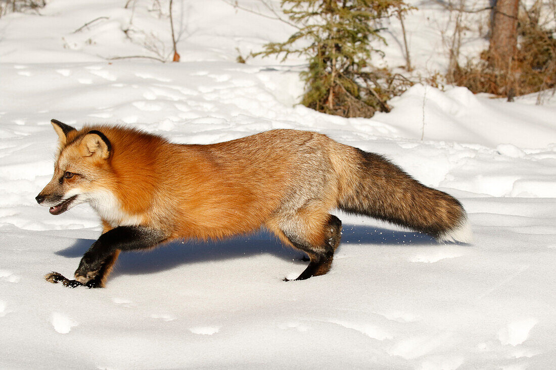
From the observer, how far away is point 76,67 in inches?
394

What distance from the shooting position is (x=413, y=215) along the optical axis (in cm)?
371

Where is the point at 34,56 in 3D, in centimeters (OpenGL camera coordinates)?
(-576, 304, -1123)

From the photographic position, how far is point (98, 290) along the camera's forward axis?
3.19 metres

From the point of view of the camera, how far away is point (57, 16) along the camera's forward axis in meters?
13.8

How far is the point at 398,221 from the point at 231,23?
1280 centimetres

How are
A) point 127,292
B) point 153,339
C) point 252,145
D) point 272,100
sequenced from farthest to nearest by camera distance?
1. point 272,100
2. point 252,145
3. point 127,292
4. point 153,339

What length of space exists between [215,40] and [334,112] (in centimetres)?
607

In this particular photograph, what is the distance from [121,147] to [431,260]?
2.47 metres

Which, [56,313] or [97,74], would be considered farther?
[97,74]

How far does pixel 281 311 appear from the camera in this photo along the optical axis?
2.76 metres

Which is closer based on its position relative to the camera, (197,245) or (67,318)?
(67,318)

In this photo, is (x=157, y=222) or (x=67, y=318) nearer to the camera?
(x=67, y=318)

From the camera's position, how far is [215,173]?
352cm

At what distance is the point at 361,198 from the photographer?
12.6ft

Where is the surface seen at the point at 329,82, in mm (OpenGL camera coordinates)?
(1035, 2050, -9492)

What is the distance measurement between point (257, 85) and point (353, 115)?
2126 millimetres

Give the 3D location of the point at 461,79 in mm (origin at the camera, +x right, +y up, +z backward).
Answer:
(4568, 2634, -11844)

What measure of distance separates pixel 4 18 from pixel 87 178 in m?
12.4

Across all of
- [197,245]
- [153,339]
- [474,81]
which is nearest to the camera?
[153,339]

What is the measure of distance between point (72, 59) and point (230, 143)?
359 inches

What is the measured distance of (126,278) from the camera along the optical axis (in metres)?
3.56

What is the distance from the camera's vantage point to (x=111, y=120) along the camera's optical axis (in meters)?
7.86
